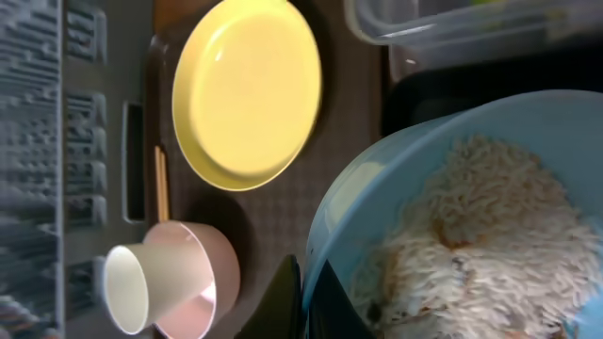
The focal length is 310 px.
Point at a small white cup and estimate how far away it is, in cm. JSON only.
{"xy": [157, 273], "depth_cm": 26.4}
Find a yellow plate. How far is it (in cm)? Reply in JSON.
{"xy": [246, 99], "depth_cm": 29.7}
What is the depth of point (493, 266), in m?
0.12
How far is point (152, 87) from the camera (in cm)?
38.3
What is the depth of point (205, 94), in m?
0.33
